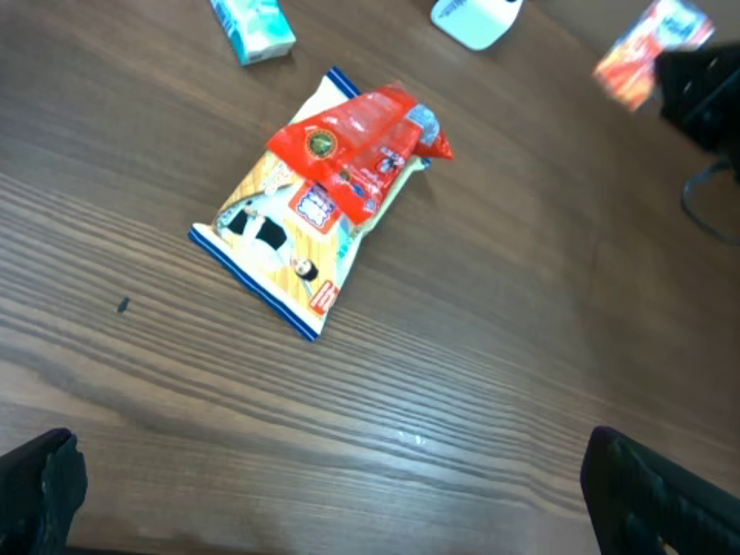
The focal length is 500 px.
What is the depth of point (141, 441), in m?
0.37
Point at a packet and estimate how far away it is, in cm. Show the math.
Location: (279, 236)
Edge pixels: (247, 174), (358, 244)
Span in the image = sqrt((358 - 247)^2 + (244 - 174)^2) = 131 px
Physical span ≈ 11.1 cm
Distance from the camera = focal length * physical span / span in the image = 500 * 11.1 / 131 = 42.4 cm
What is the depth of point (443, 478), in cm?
49.6
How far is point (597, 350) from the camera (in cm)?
63.8
